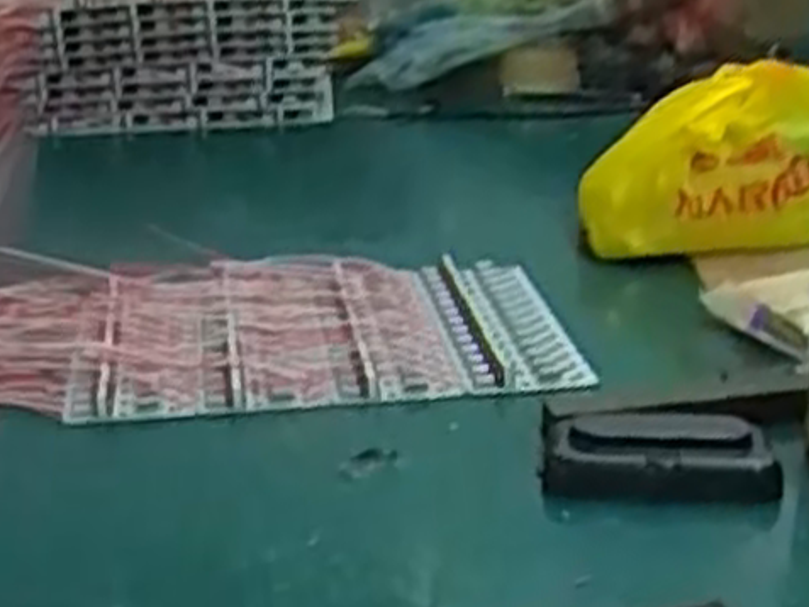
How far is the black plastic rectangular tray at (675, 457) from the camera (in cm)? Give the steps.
Edges: (542, 457), (779, 461)
Physical size ~ 11.2 cm
Size in pixels = sqrt((779 - 542)**2 + (461 - 457)**2) = 237 px
Focal length ~ 1350 px
Distance from the camera = focal length * physical size / size in pixels = 1350 * 11.2 / 237 = 63.8 cm
